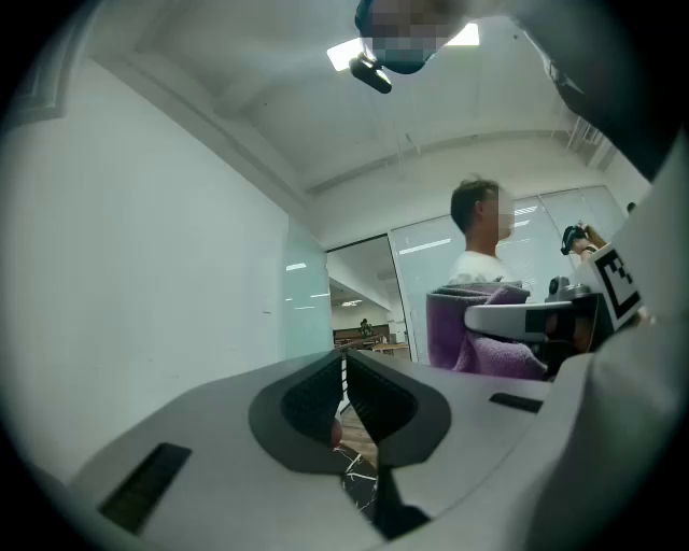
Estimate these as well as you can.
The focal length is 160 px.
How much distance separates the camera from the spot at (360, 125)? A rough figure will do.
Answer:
142 cm or so.
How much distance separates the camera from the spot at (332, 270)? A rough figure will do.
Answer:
223 cm or so.
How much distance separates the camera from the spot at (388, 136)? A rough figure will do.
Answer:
145 cm or so.
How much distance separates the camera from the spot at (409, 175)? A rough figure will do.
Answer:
180 cm or so.
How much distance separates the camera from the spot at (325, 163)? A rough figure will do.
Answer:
186 cm or so.
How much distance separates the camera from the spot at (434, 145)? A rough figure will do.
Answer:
158 cm or so.
